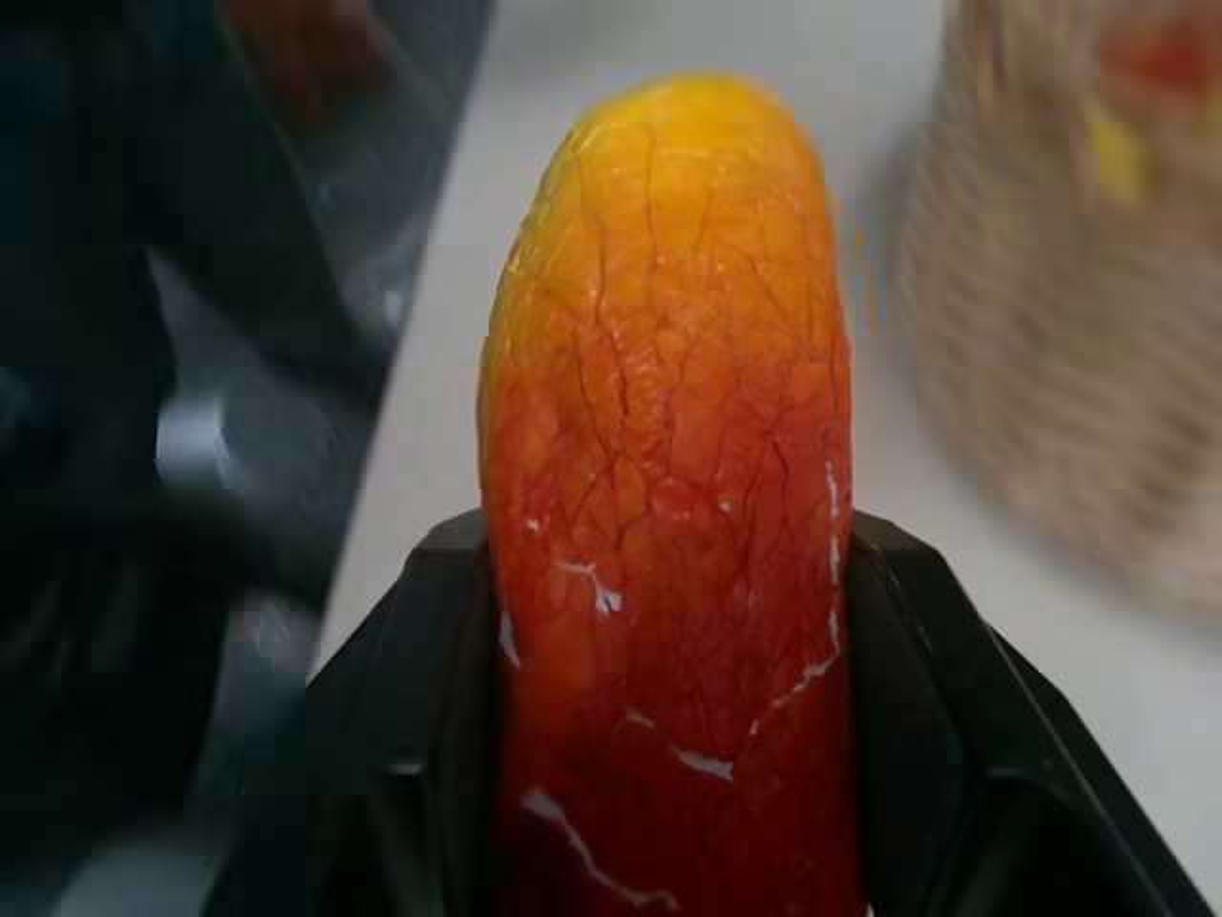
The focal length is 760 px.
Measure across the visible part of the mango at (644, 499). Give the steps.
Actual size ≈ 3.7 cm
Edges: (484, 504), (851, 494)
Apparent size = sqrt((851 - 484)^2 + (504 - 494)^2) = 367 px
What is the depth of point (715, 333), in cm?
7.1
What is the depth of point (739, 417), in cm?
7.0
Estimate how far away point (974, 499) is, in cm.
20.8
